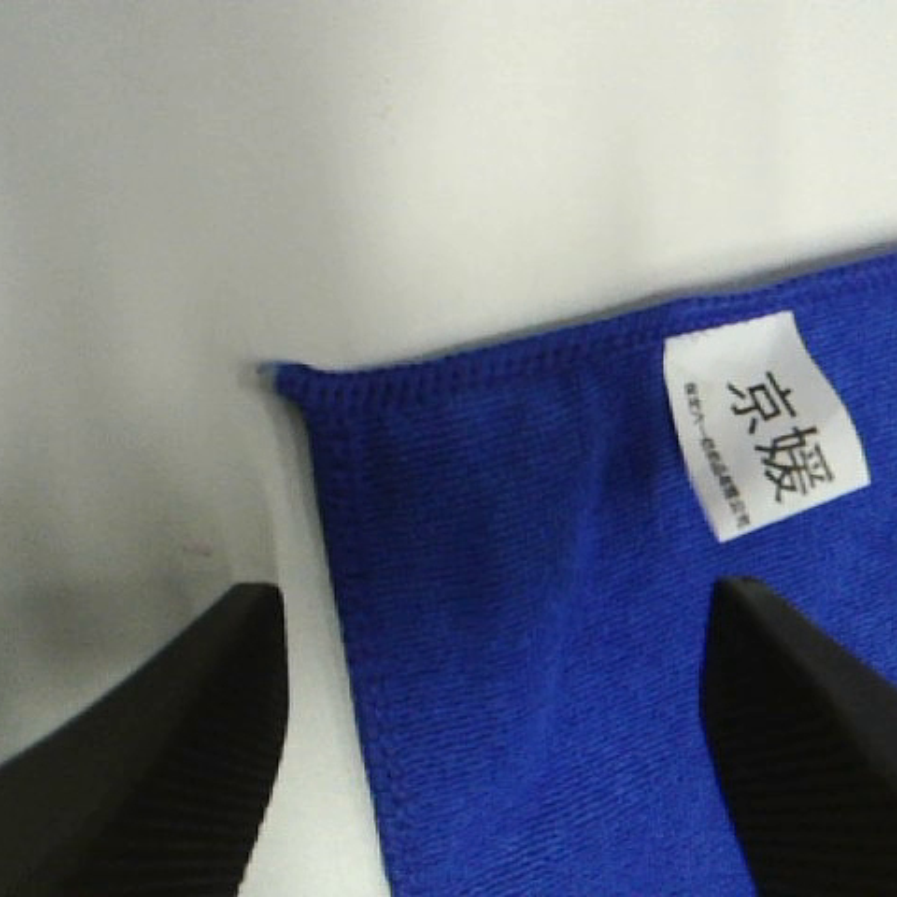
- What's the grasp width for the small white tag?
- Width-wise, the small white tag comes in at 25 mm.
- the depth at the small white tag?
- The distance from the camera to the small white tag is 144 mm.
